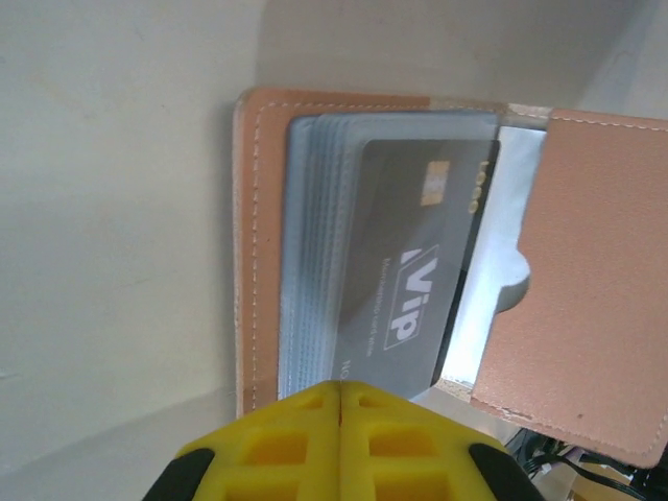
- Tell me how far into the scene the surface at (x=151, y=434) sits, measured from the camera. (Unit: cm) No need to be exact. Return JSON.
- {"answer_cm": 9}
- Of the surface at (x=117, y=174) and the surface at (x=541, y=343), which one is farther from the camera? Return JSON.
- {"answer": "surface at (x=541, y=343)"}
- Looking at this photo, what's the depth of the surface at (x=284, y=191) (cm)? No need to be exact. Return JSON.
- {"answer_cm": 9}
- distance camera the surface at (x=41, y=402)
(Unit: cm) No need to be exact. Return JSON.
- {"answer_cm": 7}
